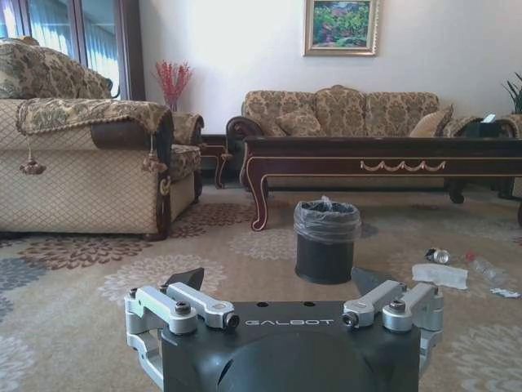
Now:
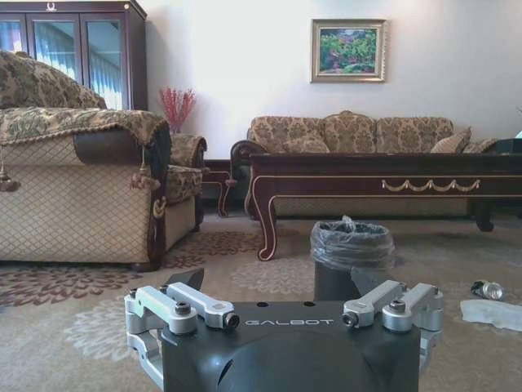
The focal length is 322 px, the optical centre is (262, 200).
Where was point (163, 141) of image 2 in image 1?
[167, 127]
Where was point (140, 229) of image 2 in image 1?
[150, 205]
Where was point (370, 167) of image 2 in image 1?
[350, 150]
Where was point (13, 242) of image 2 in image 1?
[40, 216]
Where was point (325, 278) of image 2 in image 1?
[305, 248]
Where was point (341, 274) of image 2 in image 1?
[317, 245]
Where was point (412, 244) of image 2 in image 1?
[388, 216]
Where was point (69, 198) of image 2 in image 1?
[86, 178]
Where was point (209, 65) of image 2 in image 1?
[203, 37]
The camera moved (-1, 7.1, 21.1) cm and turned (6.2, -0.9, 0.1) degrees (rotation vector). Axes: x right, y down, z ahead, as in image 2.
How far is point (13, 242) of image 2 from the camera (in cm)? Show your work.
Same point in image 1: (40, 216)
Lens distortion: small
Corrected for the turn = (40, 216) rotated by (-6.2, 0.9, -0.1) degrees = (45, 251)
Disparity in x = 45 − 13 = 32 px
Pixels from centre = 45 − 262 = -217 px
Depth = (focal length × move right − pixels from centre × move ahead) / disparity = (322 × (-1) − (-217) × 21.1) / 32 = (-322 − (-4578.7)) / 32 = 4256.7 / 32 = 133.0 cm
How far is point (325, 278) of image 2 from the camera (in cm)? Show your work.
Same point in image 1: (305, 248)
Lens distortion: small
Corrected for the turn = (305, 248) rotated by (-6.2, 0.9, -0.1) degrees = (311, 284)
Disparity in x = 311 − 325 = -14 px
Pixels from centre = 311 − 262 = 49 px
Depth = (focal length × move right − pixels from centre × move ahead) / disparity = (322 × (-1) − 49 × 21.1) / (-14) = (-322 − 1033.9) / (-14) = -1355.9 / (-14) = 96.9 cm
